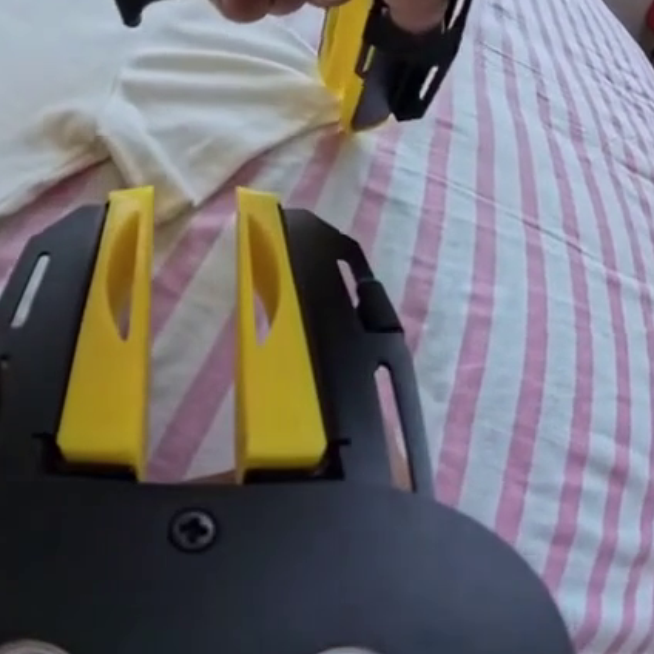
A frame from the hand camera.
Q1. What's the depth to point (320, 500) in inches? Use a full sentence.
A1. The camera is separated from point (320, 500) by 2.3 in.

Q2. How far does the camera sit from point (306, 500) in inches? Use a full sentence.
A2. Along the camera's viewing axis, point (306, 500) is 2.3 in out.

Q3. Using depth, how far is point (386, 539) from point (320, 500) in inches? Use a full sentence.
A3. Point (386, 539) and point (320, 500) are 0.4 in apart.

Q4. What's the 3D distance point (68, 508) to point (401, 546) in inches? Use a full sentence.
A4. distance from point (68, 508) to point (401, 546) is roughly 1.7 in

